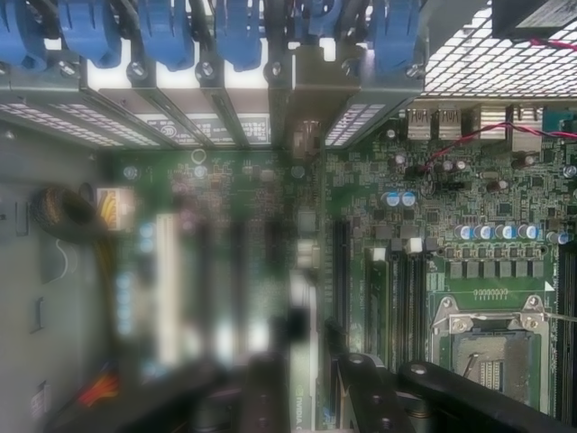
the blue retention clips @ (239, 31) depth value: 3.6 inches
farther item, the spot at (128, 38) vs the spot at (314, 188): the spot at (314, 188)
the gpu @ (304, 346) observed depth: 5.3 inches
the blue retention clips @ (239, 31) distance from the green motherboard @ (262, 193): 5.0 inches
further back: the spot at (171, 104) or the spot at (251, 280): the spot at (251, 280)
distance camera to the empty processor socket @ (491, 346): 8.6 inches
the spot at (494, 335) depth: 8.6 inches
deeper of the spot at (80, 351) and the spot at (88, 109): the spot at (80, 351)
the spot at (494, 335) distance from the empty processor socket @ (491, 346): 0.3 inches
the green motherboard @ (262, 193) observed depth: 8.4 inches
